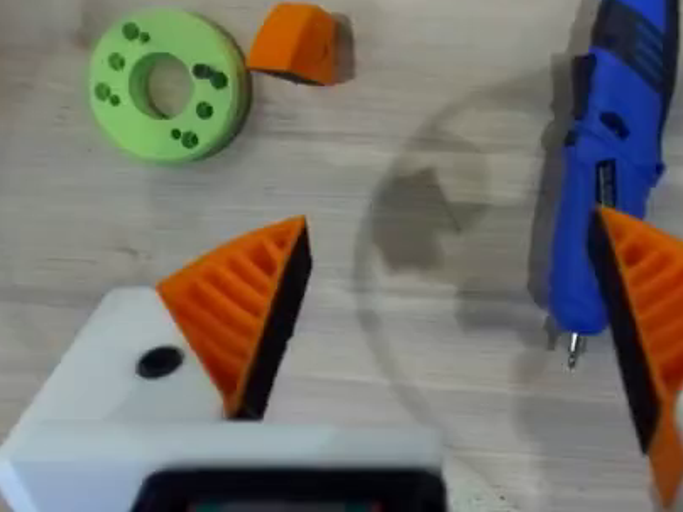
For a two-finger grasp, how wide is the green round disc in inches? Reply in plain English.
3.6 inches
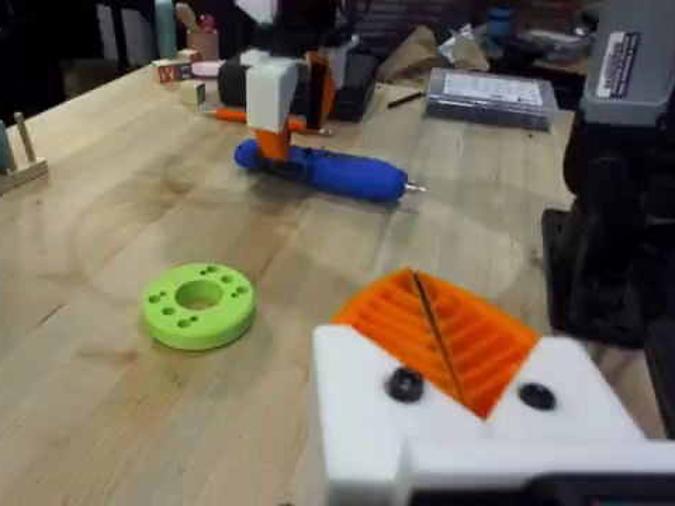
For a two-finger grasp, how wide is the green disc located at column 200, row 297 in inches? Reply in plain English.
3.4 inches
